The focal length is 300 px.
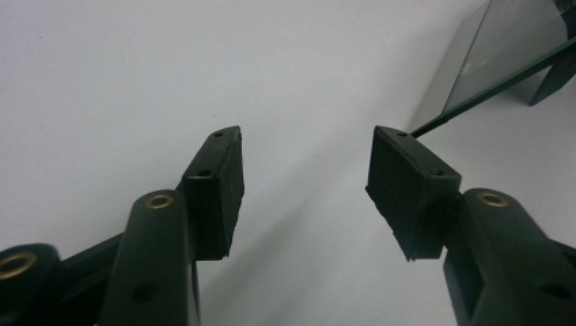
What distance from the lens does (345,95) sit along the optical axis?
0.20m

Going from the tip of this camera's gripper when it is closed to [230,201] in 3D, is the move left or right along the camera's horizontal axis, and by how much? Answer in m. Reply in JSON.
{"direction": "left", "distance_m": 0.023}

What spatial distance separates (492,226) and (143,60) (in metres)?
0.20

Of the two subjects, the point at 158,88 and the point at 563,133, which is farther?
the point at 563,133

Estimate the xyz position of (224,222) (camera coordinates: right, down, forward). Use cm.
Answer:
(-1.8, 1.7, 8.4)

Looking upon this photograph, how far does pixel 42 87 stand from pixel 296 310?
0.18m

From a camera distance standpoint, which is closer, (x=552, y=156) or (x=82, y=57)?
(x=82, y=57)

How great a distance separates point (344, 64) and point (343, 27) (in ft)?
0.14

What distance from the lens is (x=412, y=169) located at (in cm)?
8.3

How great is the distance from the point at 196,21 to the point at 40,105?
0.11 m

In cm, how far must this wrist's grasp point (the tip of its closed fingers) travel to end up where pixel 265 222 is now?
5.3

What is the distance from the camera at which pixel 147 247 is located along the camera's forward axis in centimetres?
6.2

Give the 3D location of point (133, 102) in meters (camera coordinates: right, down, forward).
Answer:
(-0.087, -0.034, 0.166)

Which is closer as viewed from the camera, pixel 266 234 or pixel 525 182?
pixel 266 234

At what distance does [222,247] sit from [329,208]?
8.1 centimetres

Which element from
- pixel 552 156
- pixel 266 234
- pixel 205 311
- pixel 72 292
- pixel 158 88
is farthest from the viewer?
pixel 552 156

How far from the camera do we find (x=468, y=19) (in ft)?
0.90

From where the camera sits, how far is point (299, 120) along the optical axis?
180 mm

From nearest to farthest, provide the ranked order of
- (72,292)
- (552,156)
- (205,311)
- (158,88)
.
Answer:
(72,292), (205,311), (158,88), (552,156)

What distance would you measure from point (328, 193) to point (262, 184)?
0.04 meters

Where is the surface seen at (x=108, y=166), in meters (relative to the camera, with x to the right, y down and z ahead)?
(-0.089, 0.002, 0.144)

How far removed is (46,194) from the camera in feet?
0.44

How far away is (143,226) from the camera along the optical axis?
0.07 m

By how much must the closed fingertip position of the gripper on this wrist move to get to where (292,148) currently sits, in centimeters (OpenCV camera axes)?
(-0.2, -0.4, 6.2)

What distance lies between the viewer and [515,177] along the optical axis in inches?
7.47

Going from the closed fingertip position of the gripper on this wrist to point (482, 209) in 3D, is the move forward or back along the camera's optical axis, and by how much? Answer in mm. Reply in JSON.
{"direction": "back", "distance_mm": 38}

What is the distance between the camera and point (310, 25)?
0.749 ft
